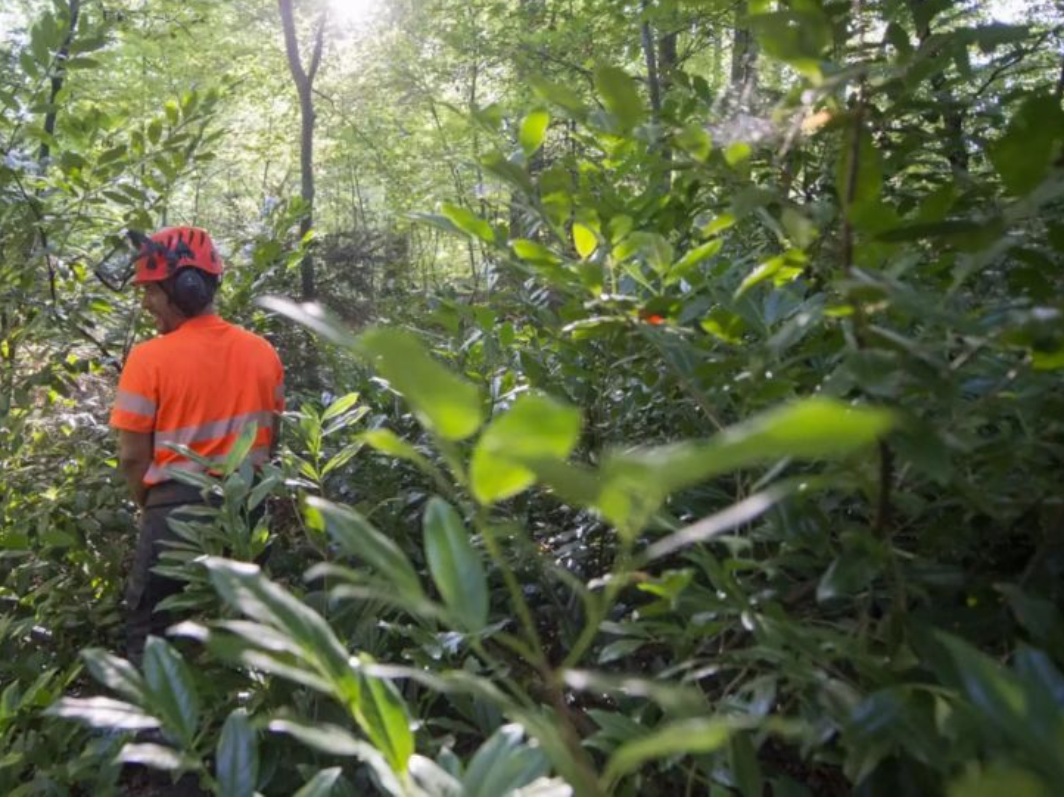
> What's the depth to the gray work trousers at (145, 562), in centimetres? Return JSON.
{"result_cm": 327.6}
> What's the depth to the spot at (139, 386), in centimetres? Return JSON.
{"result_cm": 327.3}
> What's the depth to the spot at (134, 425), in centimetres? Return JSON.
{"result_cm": 326.2}
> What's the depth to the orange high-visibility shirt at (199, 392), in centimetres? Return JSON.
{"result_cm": 332.8}
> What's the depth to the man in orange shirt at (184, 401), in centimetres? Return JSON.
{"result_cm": 331.4}
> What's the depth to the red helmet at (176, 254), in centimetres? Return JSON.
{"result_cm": 338.1}
